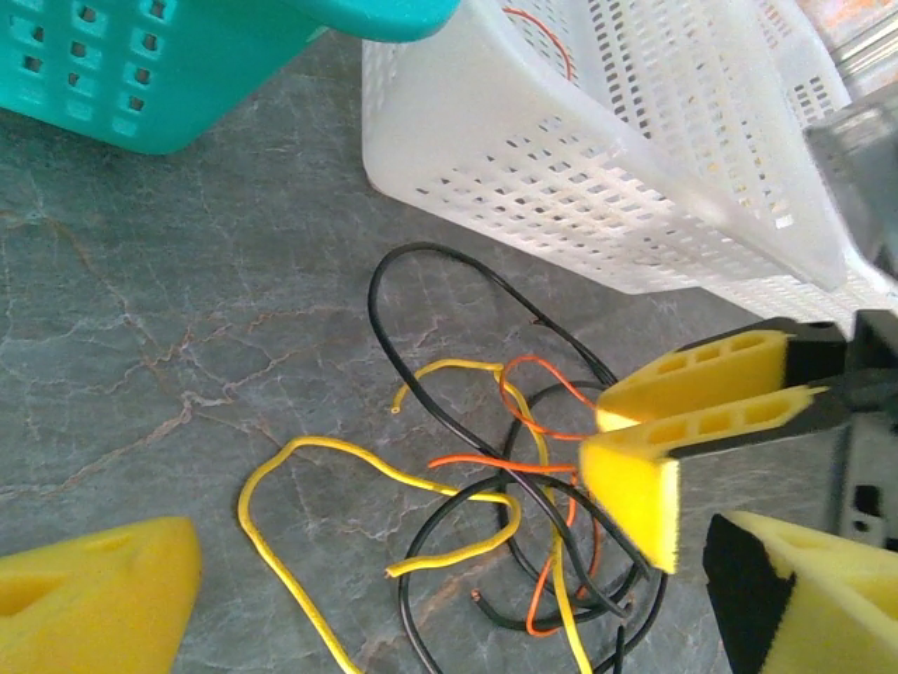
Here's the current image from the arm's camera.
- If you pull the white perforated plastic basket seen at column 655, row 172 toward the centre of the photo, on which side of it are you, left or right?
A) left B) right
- A
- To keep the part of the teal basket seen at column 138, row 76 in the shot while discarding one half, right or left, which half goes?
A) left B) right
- B
